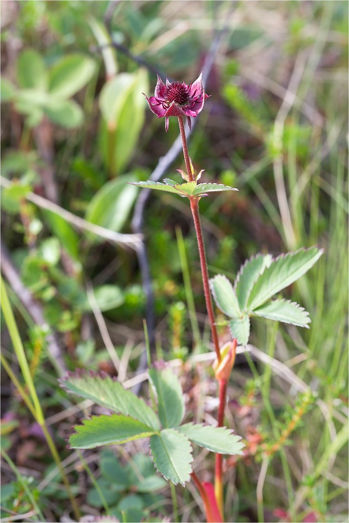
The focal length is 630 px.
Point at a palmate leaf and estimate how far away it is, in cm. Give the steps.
Position in the image: (184, 187)
Opposite edges: (128, 182), (236, 190)
Size in the image = √((236 - 128)² + (190 - 182)²) = 108 px
Actual size ≈ 4.1 cm
Distance from the camera = focal length · actual size / size in the image = 630 · 4.1 / 108 = 23.9 cm
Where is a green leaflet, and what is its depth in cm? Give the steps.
Position in the image: (110, 396)
Opposite edges: (67, 375), (157, 420)
Size in the image = √((157 - 67)² + (420 - 375)²) = 101 px
Actual size ≈ 4.5 cm
Distance from the camera = focal length · actual size / size in the image = 630 · 4.5 / 101 = 28.1 cm
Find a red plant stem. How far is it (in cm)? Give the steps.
Position in the image: (204, 275)
Opposite edges: (193, 198), (220, 362)
Size in the image = √((220 - 193)² + (362 - 198)²) = 166 px
Actual size ≈ 7.0 cm
Distance from the camera = focal length · actual size / size in the image = 630 · 7.0 / 166 = 26.6 cm
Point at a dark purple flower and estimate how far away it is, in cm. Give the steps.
Position in the image: (177, 99)
Opposite edges: (148, 103), (207, 95)
Size in the image = √((207 - 148)² + (103 - 95)²) = 60 px
Actual size ≈ 2.3 cm
Distance from the camera = focal length · actual size / size in the image = 630 · 2.3 / 60 = 24.1 cm
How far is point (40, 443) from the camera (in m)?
0.386
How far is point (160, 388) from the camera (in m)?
0.293
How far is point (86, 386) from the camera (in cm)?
27.9
